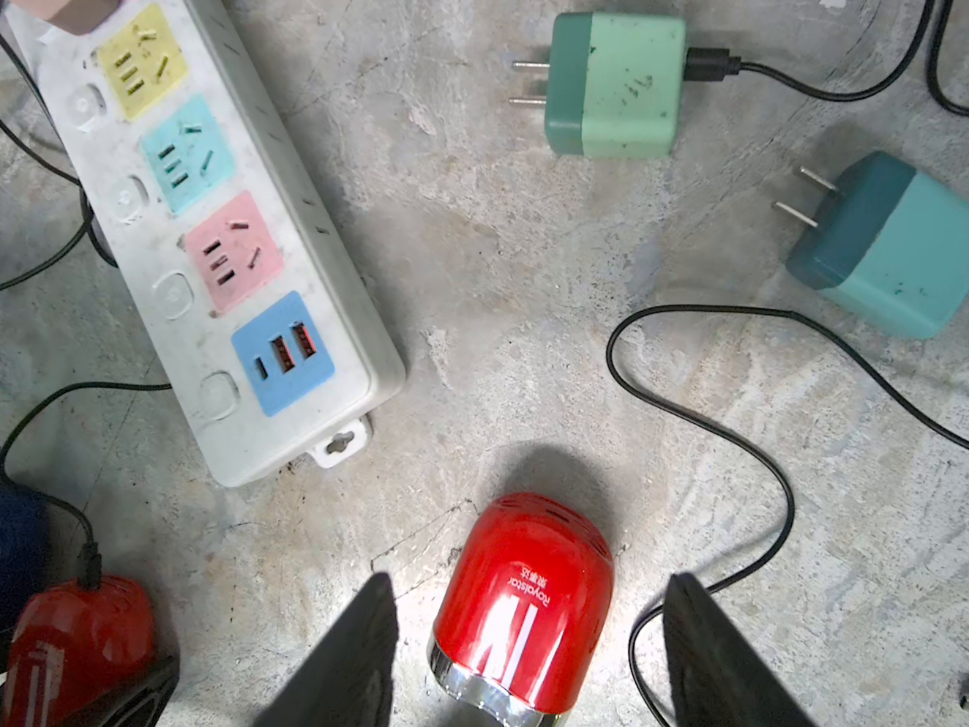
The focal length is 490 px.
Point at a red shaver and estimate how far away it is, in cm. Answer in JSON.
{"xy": [522, 615], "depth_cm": 16.9}
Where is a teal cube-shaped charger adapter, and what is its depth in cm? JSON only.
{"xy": [898, 246], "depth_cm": 15.6}
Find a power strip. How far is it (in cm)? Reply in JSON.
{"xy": [268, 334], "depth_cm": 18.7}
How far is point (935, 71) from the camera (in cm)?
17.7
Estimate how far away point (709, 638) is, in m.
0.076
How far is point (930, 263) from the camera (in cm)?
15.5
